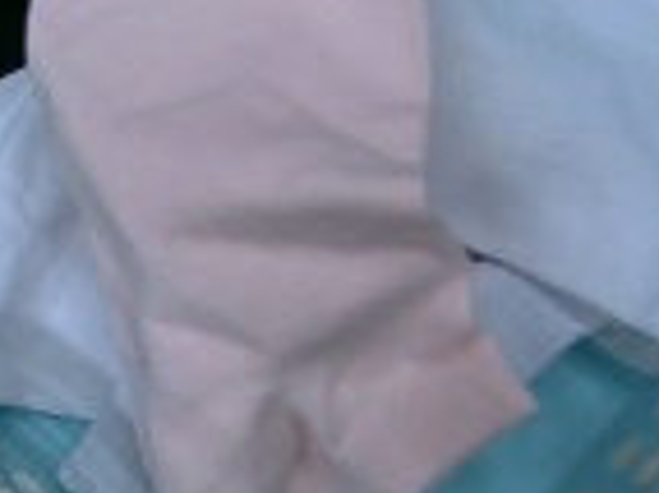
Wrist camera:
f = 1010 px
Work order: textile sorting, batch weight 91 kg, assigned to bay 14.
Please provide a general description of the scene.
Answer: The photograph is a blurry close-up of a creased, pale pink fabric item lying across the middle of the view. Pale bluish-white material is visible on both sides of it, and a teal surface with some lighter marks shows along the lower edges.
distance from camera to the pink sock at [255, 145]?
Answer: 177 mm
So how far away from us is the white cloth at [642, 122] in this picture?
Answer: 214 mm
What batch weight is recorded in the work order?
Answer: The batch weight is 91 kg.
Range to the surface at [652, 490]?
Answer: 189 mm
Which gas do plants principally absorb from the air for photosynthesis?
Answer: Plants principally absorb carbon dioxide from the air for photosynthesis.
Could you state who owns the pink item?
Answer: The owner of the pink item cannot be determined from this photograph.
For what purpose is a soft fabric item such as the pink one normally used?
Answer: A soft fabric item of this kind is normally used for wearing or for covering something.
